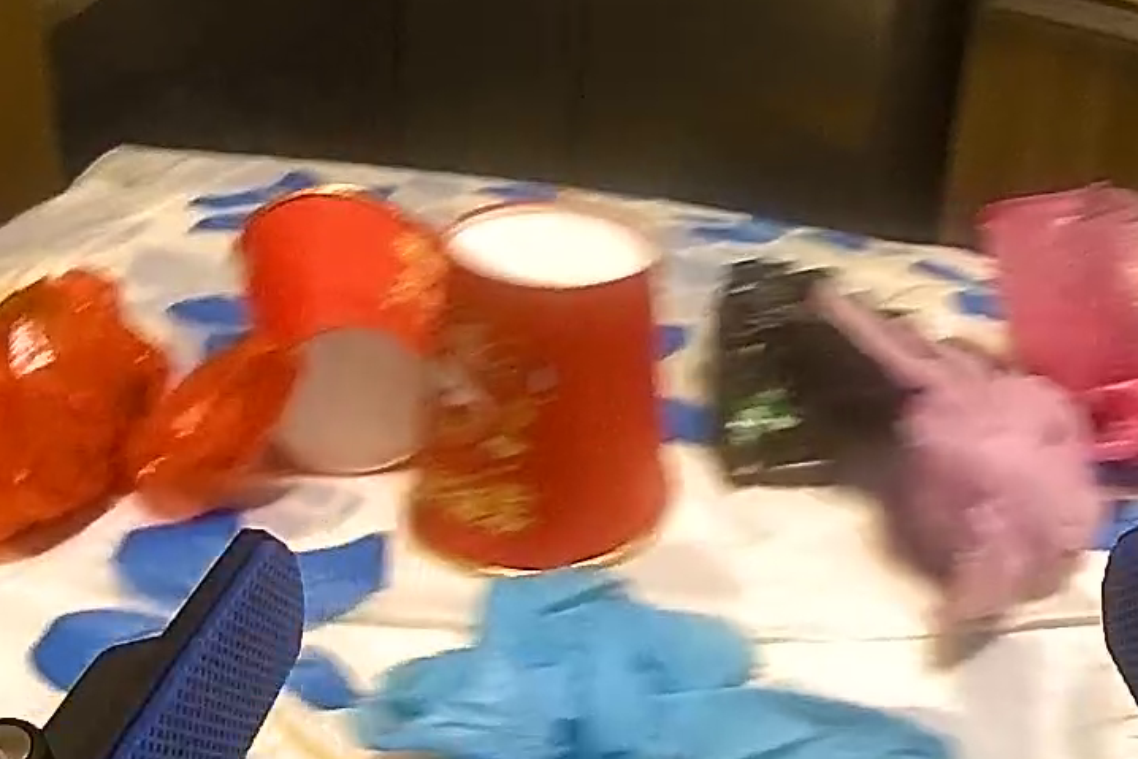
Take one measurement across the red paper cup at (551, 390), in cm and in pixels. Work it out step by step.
Real size ≈ 5.5 cm
Edge pixels: (435, 375), (656, 404)
Size in the image = sqrt((656 - 435)^2 + (404 - 375)^2) = 223 px
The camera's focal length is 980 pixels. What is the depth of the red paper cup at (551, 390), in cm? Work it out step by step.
Depth = focal length * real size / size in the image = 980 * 5.5 / 223 = 24.2 cm
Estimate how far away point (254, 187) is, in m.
0.473
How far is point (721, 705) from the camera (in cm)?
18.3
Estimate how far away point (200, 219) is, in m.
0.425
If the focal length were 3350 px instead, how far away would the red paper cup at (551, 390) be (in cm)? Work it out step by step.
Depth = focal length * real size / size in the image = 3350 * 5.5 / 223 = 82.6 cm
